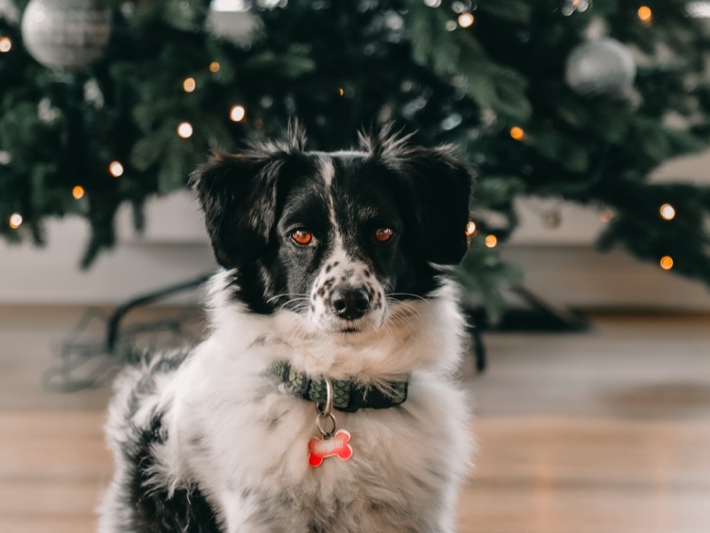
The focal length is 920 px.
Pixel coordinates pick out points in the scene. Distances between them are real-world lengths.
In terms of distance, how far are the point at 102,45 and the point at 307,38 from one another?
2.12ft

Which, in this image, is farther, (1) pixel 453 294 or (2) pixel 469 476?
(2) pixel 469 476

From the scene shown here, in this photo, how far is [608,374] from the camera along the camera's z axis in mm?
3527

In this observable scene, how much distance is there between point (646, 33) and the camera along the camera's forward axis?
314 centimetres

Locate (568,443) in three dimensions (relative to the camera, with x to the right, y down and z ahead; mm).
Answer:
(634, 527, 2760)

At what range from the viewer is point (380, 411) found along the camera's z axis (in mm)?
1611

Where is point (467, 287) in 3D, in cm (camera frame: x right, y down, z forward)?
(34, 6, 282)

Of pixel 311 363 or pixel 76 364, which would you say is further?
pixel 76 364

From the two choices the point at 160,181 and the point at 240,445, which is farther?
the point at 160,181

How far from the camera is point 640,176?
325cm

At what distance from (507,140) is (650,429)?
3.41ft

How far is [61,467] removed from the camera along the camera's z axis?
8.15ft

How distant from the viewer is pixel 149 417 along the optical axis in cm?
178

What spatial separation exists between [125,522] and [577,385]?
205 centimetres

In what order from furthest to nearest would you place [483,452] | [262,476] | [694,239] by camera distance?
[694,239]
[483,452]
[262,476]

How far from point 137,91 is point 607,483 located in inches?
72.5

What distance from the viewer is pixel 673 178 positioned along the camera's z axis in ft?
14.6

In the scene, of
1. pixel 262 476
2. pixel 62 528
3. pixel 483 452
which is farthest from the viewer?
pixel 483 452

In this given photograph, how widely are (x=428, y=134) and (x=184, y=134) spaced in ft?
2.96

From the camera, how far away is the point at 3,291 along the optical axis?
4546 millimetres

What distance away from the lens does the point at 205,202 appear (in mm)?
1648

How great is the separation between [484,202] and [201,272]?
2103 millimetres

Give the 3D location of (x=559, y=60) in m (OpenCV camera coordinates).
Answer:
(0.67, -0.68, 3.05)
